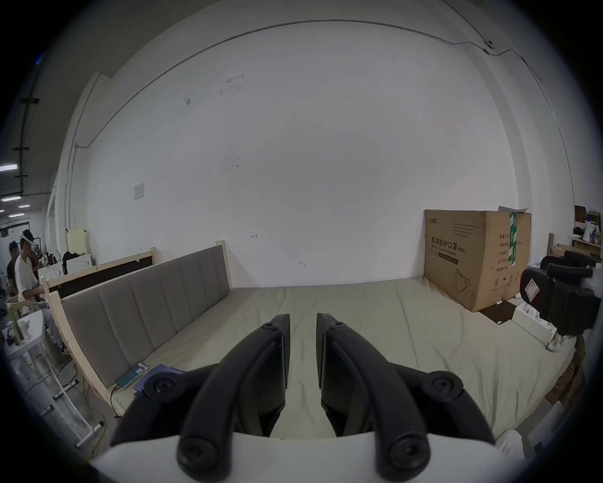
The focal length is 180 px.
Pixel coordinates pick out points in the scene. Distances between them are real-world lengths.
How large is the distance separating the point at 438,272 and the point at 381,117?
3.807 ft

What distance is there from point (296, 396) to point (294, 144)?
4.445 feet

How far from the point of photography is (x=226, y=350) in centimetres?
59.2

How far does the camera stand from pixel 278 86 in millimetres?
1068

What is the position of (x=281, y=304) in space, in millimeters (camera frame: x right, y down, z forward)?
(-117, 363, 1007)

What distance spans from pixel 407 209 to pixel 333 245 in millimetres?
596

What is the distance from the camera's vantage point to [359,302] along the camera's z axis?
36.59 inches

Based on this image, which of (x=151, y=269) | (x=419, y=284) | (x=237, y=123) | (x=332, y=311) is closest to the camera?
(x=151, y=269)

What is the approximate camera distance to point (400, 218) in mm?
1125

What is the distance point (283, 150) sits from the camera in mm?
1151

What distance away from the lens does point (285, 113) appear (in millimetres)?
1102

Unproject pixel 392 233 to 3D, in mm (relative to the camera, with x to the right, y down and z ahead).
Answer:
(637, -62, 1149)

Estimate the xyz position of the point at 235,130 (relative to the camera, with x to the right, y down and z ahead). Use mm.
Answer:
(-522, -872, 1164)

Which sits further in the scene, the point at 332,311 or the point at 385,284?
the point at 385,284

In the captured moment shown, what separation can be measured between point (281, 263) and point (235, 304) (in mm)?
436

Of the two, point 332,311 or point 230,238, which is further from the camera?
point 230,238

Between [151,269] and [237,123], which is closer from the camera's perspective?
[151,269]

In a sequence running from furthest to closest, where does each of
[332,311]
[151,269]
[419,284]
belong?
[419,284] → [332,311] → [151,269]

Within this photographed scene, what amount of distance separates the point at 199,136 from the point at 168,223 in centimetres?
83.3

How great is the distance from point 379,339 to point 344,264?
2.184ft

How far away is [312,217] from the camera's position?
1.200 metres

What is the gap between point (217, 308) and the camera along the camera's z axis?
969 millimetres

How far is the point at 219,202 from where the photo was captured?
1.263 m
